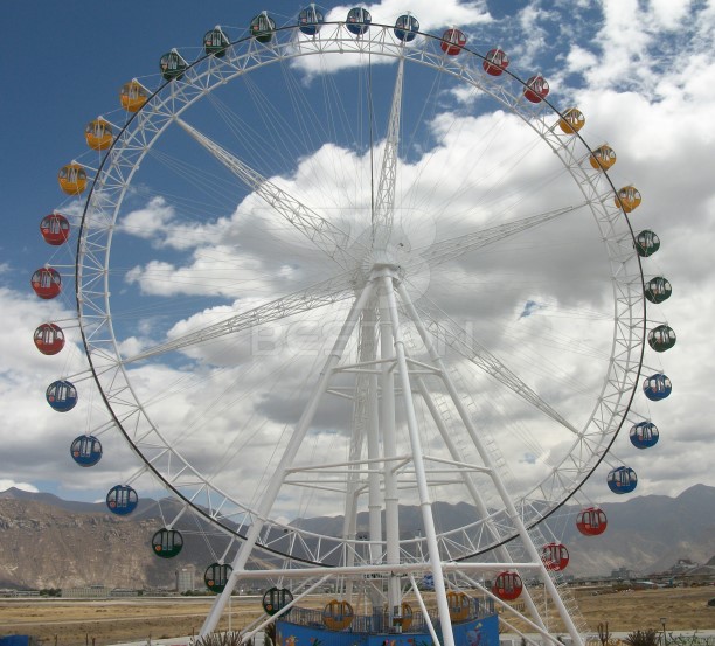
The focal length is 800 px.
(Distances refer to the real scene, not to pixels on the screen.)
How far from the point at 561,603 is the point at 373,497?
7209 millimetres

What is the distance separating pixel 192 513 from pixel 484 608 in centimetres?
1117

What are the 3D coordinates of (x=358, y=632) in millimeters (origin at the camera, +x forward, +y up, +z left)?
(25703, -9887, -19)

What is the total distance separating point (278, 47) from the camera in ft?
108

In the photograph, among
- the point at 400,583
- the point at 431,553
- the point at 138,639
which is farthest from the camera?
the point at 138,639

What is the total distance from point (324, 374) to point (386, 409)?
2.57m

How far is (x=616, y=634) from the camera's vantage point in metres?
47.1

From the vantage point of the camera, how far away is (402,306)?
101ft

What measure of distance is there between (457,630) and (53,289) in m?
19.2

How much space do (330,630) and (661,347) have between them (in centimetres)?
1748

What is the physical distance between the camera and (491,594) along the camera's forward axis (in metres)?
25.9

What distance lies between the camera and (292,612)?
97.7ft

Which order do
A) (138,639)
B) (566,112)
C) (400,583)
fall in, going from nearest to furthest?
(400,583) < (566,112) < (138,639)

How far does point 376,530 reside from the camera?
95.2 ft

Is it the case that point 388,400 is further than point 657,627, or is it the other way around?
point 657,627

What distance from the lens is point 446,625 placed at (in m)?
21.7

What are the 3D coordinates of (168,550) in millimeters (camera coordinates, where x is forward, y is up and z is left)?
(28094, -7952, 6586)

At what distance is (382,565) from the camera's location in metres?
23.6

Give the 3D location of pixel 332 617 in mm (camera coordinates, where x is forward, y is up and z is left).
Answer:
(27000, -9876, 843)

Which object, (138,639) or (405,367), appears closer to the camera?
(405,367)

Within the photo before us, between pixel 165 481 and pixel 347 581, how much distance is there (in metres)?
7.99

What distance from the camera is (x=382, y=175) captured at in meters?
30.4

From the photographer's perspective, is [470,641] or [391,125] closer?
[470,641]
